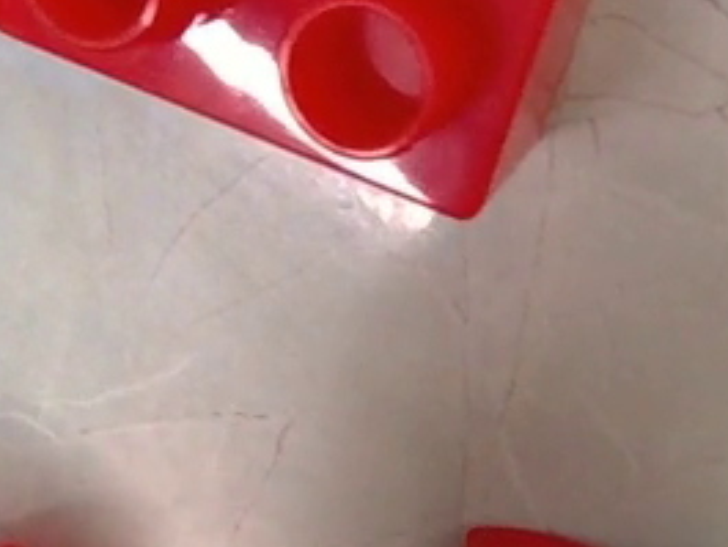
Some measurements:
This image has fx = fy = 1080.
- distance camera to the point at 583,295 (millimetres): 83
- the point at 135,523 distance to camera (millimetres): 108
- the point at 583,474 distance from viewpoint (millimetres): 89
